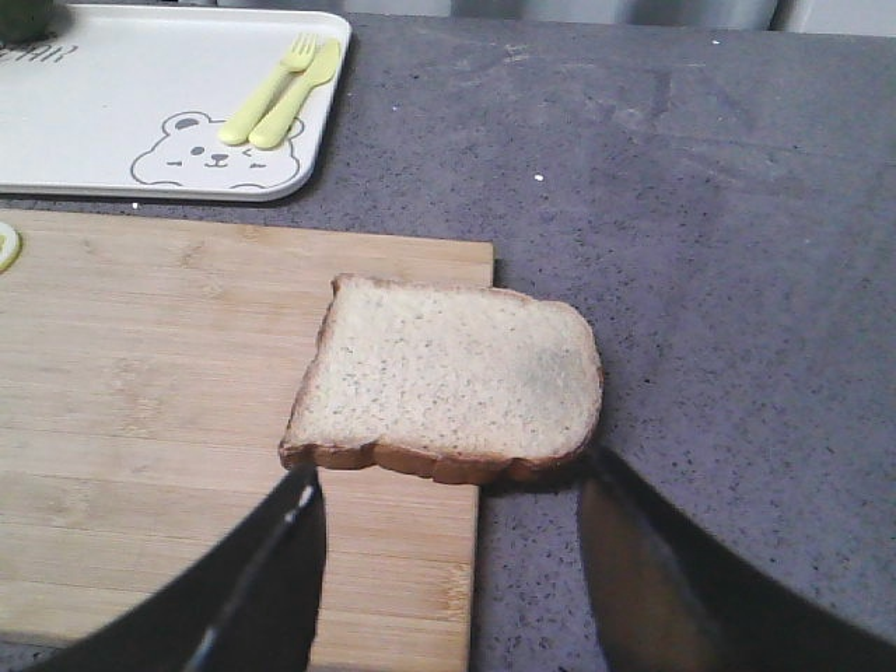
**teleop check: sideways distance from claw to the thick pale bread at (440,384)? No need to be exact.**
left by 6 millimetres

**How far does the hand have to reach forward to get level with the thick pale bread at (440,384)? No need to be exact.**
190 millimetres

